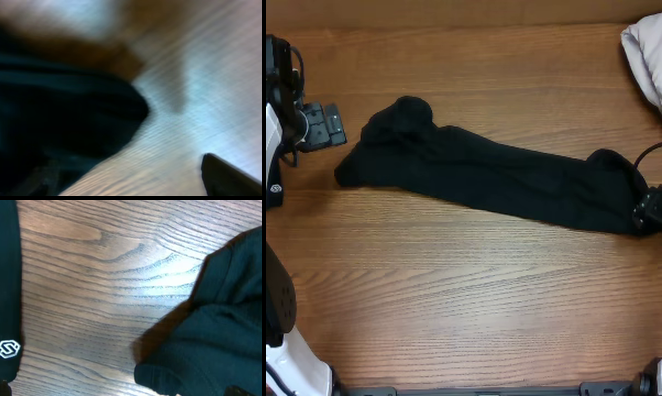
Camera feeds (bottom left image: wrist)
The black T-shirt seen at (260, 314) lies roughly 6 in from the fingertips.
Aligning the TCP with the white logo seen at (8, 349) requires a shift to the left.
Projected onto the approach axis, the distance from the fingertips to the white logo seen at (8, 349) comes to 4 in.
